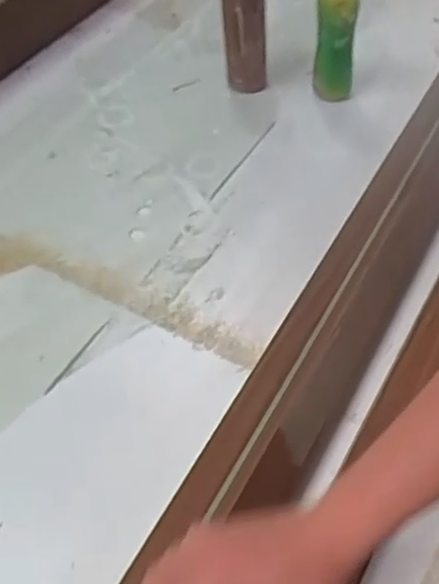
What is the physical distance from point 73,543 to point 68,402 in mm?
149

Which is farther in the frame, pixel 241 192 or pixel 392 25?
pixel 392 25

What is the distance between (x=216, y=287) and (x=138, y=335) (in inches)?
4.29

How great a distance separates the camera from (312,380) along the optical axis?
23.19 inches

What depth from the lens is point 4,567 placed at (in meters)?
0.540

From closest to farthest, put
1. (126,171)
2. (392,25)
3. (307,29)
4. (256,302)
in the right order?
(256,302) < (126,171) < (392,25) < (307,29)

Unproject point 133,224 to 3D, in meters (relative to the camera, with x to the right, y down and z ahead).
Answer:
(-0.106, -0.081, 0.818)

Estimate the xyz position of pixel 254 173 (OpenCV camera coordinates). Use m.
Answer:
(0.050, -0.153, 0.846)

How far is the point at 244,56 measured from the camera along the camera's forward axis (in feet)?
3.104

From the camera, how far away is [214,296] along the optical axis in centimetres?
72.5

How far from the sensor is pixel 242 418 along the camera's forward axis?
0.571 metres

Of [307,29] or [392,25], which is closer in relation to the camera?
[392,25]

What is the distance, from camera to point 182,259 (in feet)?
2.524

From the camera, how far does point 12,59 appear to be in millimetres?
1325

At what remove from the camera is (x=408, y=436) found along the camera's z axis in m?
0.353

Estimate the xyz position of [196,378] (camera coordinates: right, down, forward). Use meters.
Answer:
(-0.024, 0.095, 0.662)

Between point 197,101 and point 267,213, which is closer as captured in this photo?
point 267,213

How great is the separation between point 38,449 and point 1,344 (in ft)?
0.486

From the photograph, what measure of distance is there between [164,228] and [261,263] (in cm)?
14.0

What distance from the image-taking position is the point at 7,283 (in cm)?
75.3

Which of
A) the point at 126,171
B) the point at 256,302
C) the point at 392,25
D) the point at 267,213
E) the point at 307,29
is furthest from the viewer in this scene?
the point at 307,29

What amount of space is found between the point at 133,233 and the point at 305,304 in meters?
0.265

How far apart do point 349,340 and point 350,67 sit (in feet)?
1.420
